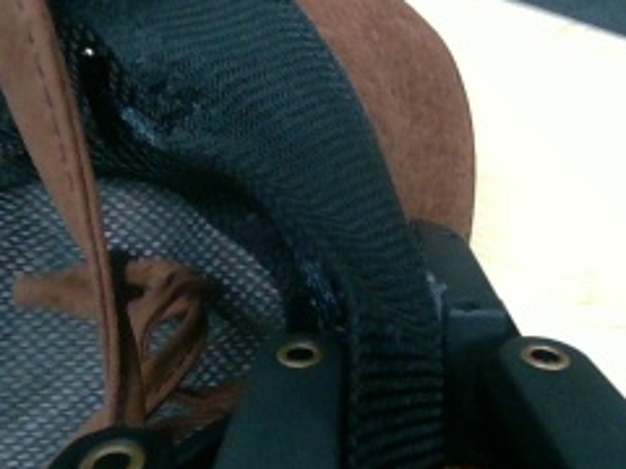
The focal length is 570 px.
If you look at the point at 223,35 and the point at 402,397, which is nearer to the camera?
the point at 402,397

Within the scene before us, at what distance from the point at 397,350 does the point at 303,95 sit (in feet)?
0.174

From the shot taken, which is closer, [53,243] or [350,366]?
[350,366]

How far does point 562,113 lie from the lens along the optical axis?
0.287 m

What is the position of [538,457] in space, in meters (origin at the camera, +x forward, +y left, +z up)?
(0.062, -0.025, -0.025)

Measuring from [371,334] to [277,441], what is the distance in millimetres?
23

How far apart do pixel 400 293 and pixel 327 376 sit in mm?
19

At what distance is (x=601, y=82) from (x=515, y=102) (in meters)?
0.058

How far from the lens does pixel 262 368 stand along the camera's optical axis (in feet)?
0.247

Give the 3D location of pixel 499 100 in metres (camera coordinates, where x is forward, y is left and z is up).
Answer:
(0.287, -0.096, 0.069)

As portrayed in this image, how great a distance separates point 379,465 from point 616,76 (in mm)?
309

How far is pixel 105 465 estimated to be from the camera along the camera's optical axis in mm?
63

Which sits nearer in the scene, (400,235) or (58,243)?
(400,235)

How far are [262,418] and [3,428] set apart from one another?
0.473ft

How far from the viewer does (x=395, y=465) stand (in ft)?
0.232

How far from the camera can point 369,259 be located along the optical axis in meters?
0.088

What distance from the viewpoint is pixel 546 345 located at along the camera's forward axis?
0.252 feet

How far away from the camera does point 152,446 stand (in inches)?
2.51

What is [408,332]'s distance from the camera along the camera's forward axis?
0.266ft

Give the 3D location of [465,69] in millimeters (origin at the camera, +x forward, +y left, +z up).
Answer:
(298, -81, 88)

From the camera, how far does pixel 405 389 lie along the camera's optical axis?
0.076 meters

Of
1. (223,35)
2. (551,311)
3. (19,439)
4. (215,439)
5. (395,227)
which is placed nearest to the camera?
(215,439)

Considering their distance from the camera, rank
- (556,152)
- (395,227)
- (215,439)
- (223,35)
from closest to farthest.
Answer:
(215,439)
(395,227)
(223,35)
(556,152)
